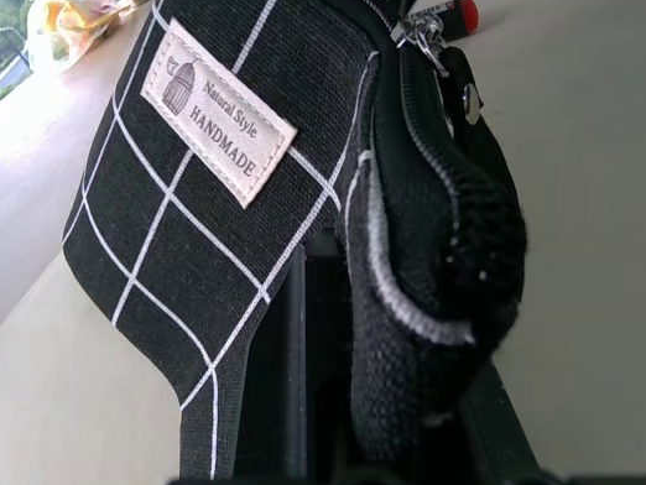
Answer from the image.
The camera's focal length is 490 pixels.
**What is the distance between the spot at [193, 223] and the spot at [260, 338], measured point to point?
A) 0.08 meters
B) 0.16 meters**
A)

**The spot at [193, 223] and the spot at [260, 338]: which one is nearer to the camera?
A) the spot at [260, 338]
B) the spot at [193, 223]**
A)

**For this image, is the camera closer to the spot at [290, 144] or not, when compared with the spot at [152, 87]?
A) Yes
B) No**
A)

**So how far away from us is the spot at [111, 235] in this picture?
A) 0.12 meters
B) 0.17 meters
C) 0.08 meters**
B)

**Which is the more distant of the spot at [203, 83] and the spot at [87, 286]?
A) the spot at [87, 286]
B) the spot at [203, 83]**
A)

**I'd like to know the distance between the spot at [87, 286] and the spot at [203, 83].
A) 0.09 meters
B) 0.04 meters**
A)

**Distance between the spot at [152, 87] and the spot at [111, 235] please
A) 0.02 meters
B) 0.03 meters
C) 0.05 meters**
C)

